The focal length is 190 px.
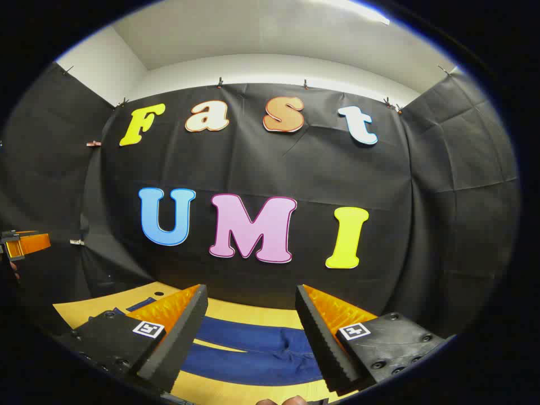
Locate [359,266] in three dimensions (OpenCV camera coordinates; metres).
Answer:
(0.414, 0.320, 0.695)

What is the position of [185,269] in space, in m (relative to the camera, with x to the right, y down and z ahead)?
(-0.419, 0.385, 0.781)

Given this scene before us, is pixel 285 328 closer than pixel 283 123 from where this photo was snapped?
Yes

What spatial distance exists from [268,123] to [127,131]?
2.977 ft

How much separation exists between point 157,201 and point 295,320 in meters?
0.912

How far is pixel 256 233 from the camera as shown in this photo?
73.4 centimetres

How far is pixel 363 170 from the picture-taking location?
0.698 m

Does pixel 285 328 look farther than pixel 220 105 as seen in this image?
No

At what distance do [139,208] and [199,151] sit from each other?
48.3 cm

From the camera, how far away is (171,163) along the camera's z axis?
2.583 feet

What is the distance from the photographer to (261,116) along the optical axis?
0.750 m

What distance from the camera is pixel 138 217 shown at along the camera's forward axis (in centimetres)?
78.3

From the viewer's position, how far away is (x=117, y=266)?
25.11 inches

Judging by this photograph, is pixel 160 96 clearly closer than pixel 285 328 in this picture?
No

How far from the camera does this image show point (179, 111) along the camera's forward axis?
2.582ft

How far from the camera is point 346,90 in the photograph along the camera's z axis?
726mm

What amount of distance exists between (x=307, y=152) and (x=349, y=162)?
0.190 metres
